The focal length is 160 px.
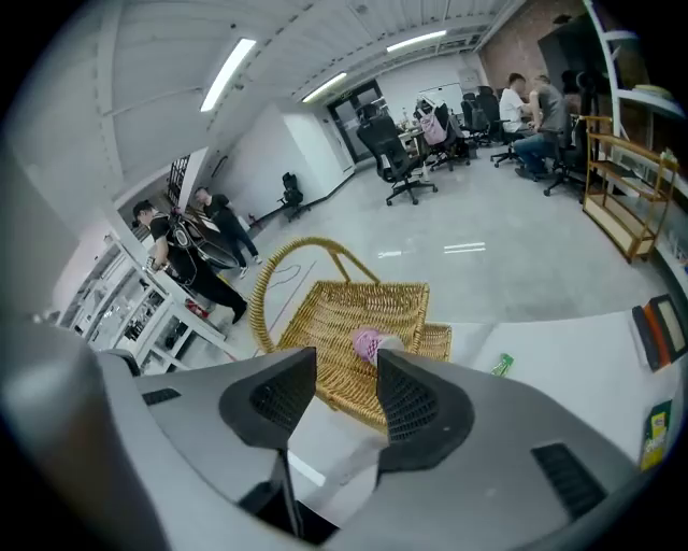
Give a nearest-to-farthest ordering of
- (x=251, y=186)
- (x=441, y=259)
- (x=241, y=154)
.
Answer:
(x=441, y=259) → (x=241, y=154) → (x=251, y=186)

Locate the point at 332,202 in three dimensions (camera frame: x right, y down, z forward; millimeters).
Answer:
(-317, -1431, 3357)

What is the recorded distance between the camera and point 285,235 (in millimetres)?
3197

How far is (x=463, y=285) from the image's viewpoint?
83.7 centimetres

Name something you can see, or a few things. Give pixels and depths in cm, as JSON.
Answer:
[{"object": "basket", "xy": [344, 318], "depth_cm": 24.5}]

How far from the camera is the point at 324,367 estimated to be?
0.627ft

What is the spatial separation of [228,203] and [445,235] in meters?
3.116

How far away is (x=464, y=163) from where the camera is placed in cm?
206.5

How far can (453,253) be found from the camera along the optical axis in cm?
103.2

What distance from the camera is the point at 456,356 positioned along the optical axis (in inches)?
10.97

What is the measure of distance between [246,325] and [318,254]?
1.132m

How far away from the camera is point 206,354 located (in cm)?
143.2

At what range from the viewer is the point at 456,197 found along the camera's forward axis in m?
1.481

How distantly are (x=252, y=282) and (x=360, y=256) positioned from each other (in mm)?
1754

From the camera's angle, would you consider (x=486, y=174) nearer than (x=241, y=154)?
Yes

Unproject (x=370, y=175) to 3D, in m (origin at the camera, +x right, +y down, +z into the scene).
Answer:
(0.572, -2.328, 3.723)

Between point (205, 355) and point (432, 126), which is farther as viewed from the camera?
point (432, 126)

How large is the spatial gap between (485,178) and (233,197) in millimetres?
6265
